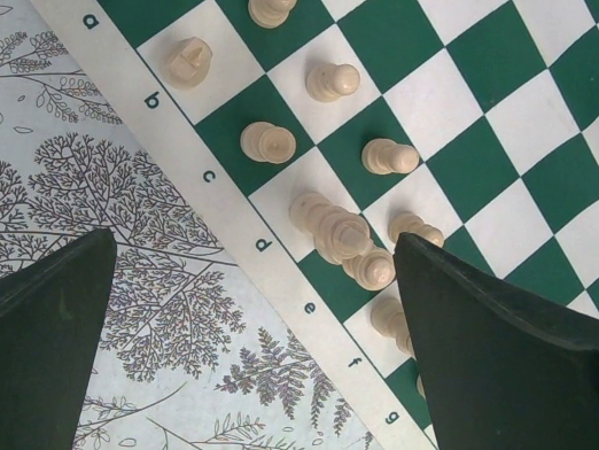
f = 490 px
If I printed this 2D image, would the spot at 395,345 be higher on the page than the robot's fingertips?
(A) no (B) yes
(A) no
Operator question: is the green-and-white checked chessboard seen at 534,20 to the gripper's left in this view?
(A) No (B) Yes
(A) No
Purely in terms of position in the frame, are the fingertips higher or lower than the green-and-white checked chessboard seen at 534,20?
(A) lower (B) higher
(A) lower
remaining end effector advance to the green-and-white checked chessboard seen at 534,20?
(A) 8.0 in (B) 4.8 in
(B) 4.8 in
